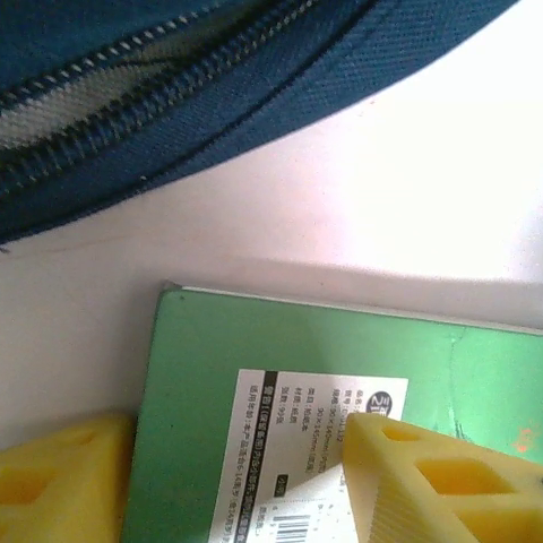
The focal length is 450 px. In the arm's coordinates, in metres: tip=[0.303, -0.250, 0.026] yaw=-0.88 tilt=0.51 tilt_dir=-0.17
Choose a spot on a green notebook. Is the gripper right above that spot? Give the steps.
Green notebook: pixel (256, 379)
Spot straight below the gripper: (240, 436)
Gap right in the image ~ 0.000 m
Gap up in the image ~ 0.016 m
Image right, in the arm's axes = (cos(yaw), sin(yaw)) = (cos(-0.88), sin(-0.88)) = (0.637, -0.771)
Image up, in the arm's axes = (-sin(yaw), cos(yaw)) = (0.771, 0.637)
Move = gap right * image right + gap up * image up = 0.000 * (0.637, -0.771) + 0.016 * (0.771, 0.637) = (0.012, 0.010) m
Goal = tip + move = (0.303, -0.250) + (0.012, 0.010) = (0.315, -0.240) m
Length of the move = sqrt(0.012**2 + 0.010**2) = 0.016 m
Lined up (within 0.02 m)? 0.016 < 0.02, so yes
